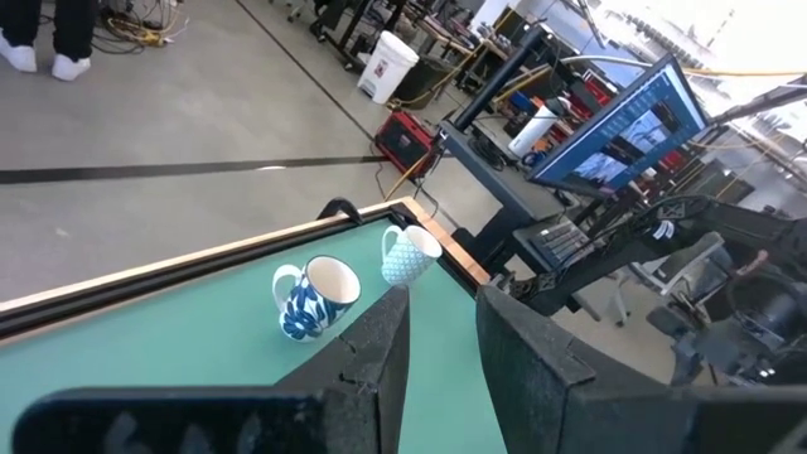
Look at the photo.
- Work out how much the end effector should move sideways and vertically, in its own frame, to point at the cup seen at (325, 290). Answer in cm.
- 11.7 cm to the left, 19.9 cm down
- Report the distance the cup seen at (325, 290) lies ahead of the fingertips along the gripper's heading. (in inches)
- approximately 14.8 in
